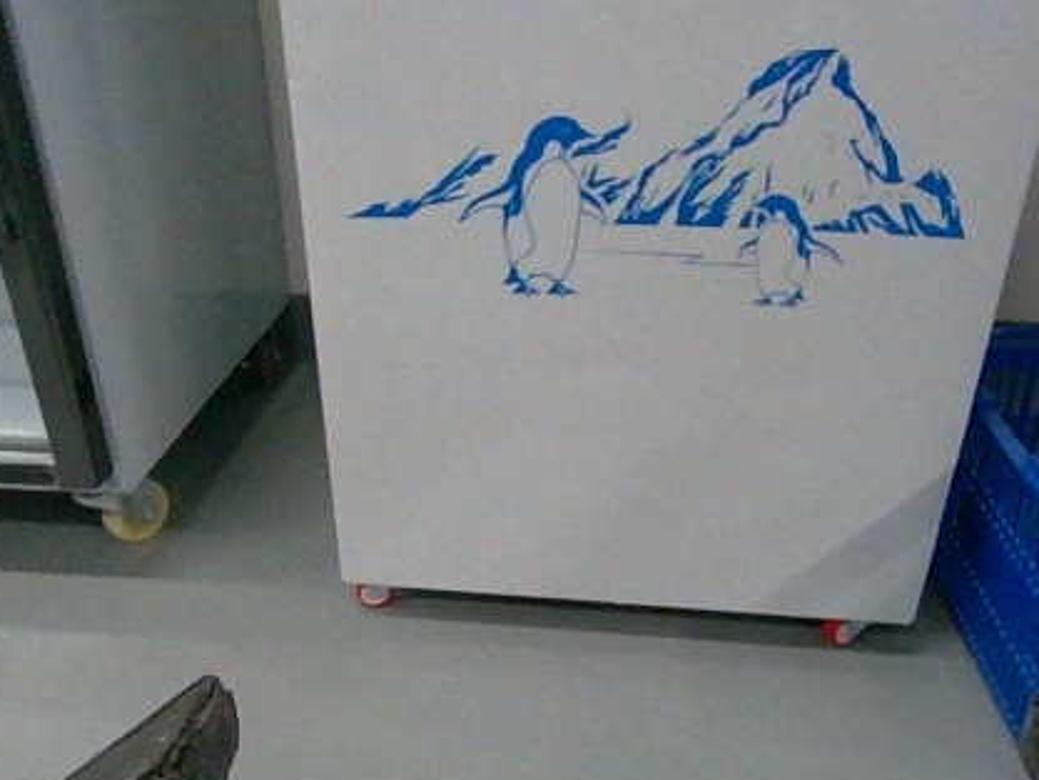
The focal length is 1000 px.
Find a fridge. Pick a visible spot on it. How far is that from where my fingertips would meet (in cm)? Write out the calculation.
Where the fingertips would meet: at (627, 721), depth ≈ 10.2 cm
Fridge: at (666, 175), depth ≈ 66.1 cm
Ahead = object depth - fingertip depth = 66.1 - 10.2 = 55.9 cm
Right of the fingertips ≈ 7.5 cm
Down from the fingertips ≈ -24.5 cm
Straight-line distance = sqrt(ahead^2 + right^2 + down^2) = sqrt(55.9^2 + 7.5^2 + (-24.5)^2) = 61.5 cm
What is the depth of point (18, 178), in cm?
70.9
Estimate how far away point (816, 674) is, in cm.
87.3
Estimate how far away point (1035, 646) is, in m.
0.737
